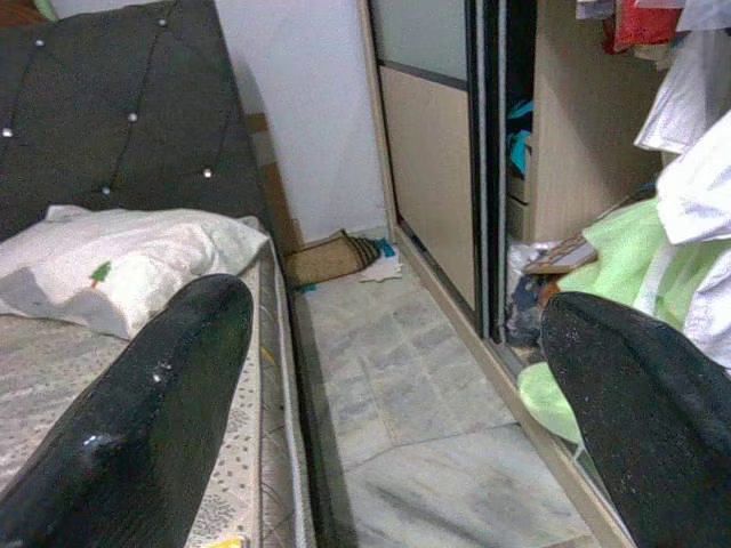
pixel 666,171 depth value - 21.9 inches
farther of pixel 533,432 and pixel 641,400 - pixel 533,432
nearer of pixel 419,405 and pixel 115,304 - pixel 115,304
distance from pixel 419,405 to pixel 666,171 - 31.1 inches
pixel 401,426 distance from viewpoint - 43.9 inches
